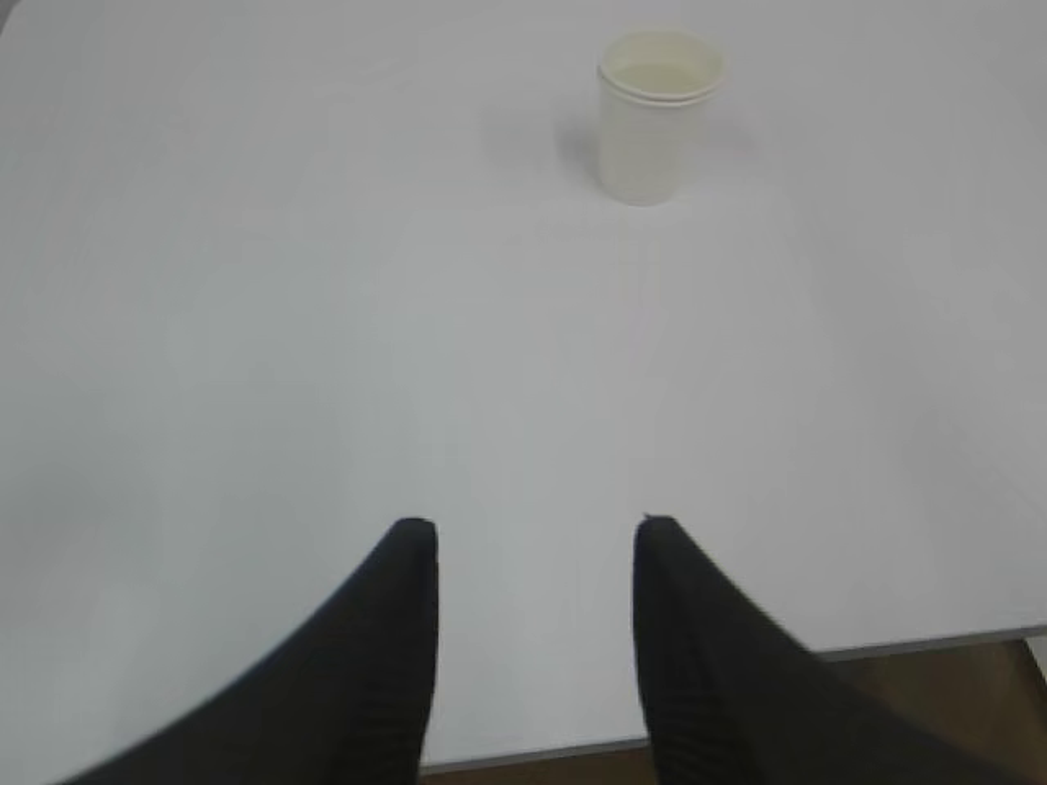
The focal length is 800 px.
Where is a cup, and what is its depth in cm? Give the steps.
Location: (660, 74)
Endpoints: (600, 96), (695, 133)
Size in the image = √((695 - 600)² + (133 - 96)²) = 102 px
True size ≈ 5.9 cm
Distance = focal length × true size / size in the image = 800 × 5.9 / 102 = 46.3 cm
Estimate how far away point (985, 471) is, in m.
0.402
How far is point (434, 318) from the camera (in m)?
0.448
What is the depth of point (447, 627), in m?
0.340
